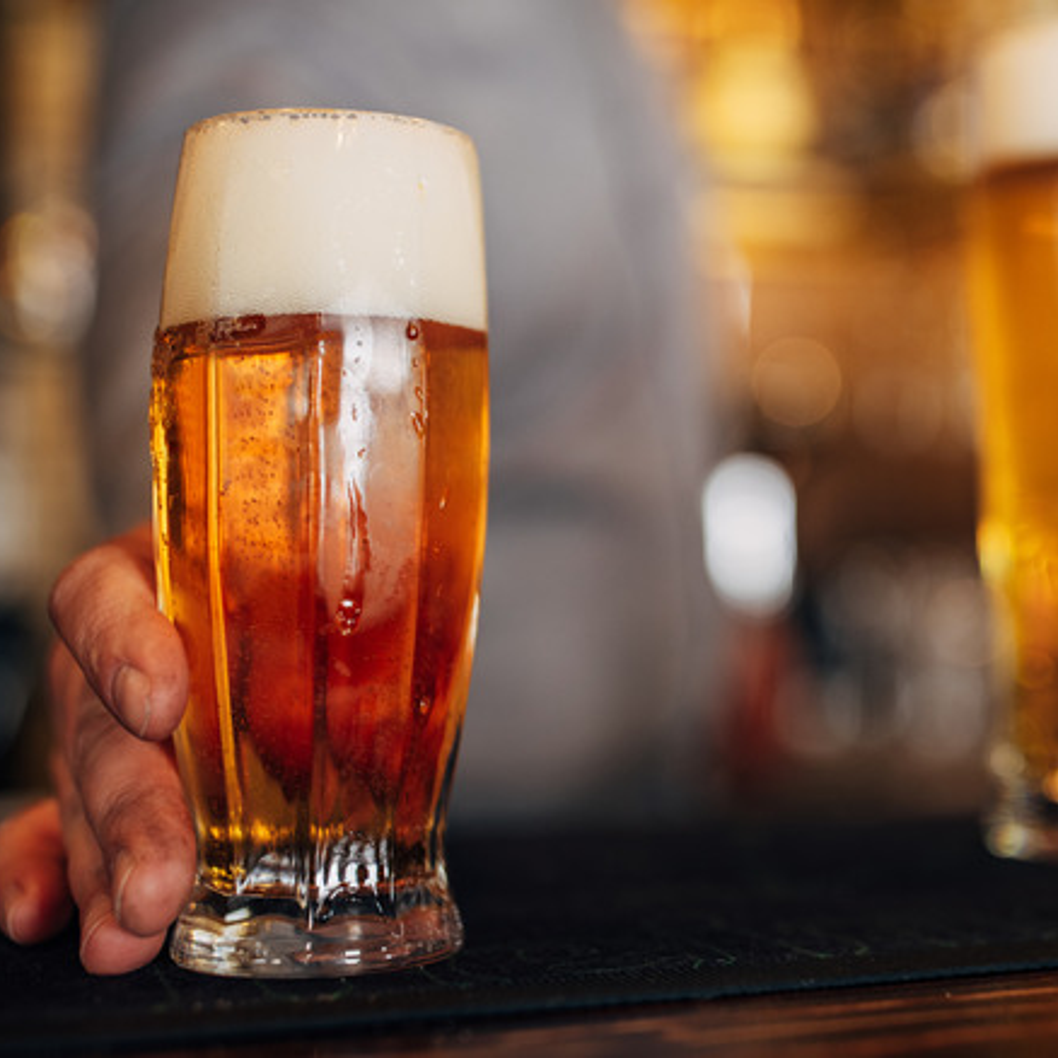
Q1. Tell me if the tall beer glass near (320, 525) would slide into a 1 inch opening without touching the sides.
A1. nope

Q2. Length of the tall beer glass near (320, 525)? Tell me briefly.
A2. I'd say 6.3 inches.

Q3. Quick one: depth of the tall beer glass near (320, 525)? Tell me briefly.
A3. Approximately 18.1 inches.

